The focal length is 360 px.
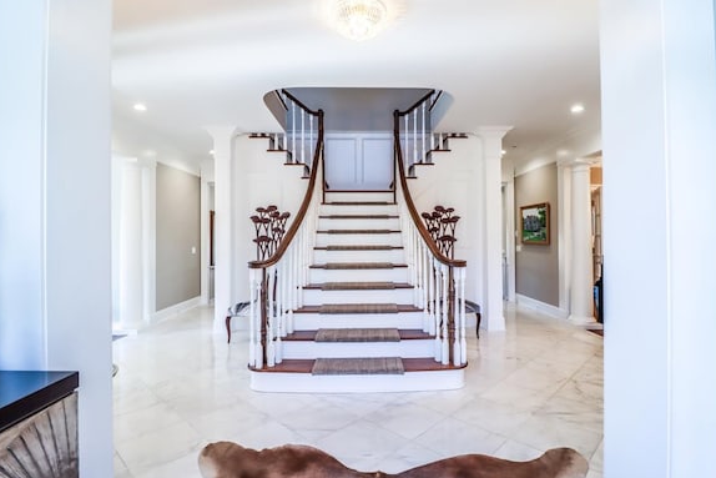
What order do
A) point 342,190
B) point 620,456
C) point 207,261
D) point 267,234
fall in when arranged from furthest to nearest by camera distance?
point 207,261
point 342,190
point 267,234
point 620,456

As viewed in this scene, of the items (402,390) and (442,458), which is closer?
(442,458)

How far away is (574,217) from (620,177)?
4162 millimetres

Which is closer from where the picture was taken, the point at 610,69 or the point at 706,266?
the point at 706,266

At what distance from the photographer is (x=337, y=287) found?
352 cm

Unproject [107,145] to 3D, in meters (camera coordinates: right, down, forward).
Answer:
(-1.00, -0.37, 1.46)

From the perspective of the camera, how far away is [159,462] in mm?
1940

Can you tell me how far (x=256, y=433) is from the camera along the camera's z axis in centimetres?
221

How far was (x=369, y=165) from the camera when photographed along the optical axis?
6.14 meters

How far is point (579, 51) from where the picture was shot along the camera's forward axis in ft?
8.57

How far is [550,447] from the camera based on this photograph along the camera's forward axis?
6.57ft

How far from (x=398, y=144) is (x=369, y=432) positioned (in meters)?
3.96

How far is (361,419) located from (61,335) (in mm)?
1729

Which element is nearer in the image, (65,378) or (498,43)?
(65,378)

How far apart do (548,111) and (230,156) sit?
3876 millimetres

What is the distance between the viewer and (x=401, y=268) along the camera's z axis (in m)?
3.90

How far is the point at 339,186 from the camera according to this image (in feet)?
20.2

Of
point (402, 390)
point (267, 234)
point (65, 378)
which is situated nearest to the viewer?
point (65, 378)

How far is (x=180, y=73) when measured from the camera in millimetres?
3001

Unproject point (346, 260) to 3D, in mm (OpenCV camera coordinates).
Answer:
(-131, 244, 4171)

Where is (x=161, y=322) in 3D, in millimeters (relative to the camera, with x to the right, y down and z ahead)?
(-2880, 1227, 5378)

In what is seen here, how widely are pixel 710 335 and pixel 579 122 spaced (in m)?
4.03

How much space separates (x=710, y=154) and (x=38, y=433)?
208cm
